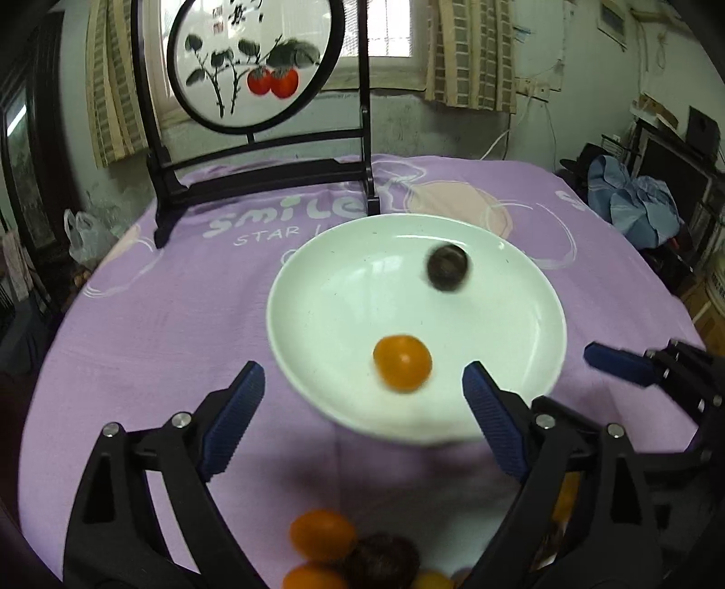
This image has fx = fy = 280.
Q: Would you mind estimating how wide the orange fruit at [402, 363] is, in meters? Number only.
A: 0.036
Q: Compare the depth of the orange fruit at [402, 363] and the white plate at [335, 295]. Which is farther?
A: white plate
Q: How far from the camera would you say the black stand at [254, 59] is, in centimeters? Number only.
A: 25.2
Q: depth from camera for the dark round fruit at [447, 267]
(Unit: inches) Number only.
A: 9.5
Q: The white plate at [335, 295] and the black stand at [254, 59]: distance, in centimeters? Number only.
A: 32.6
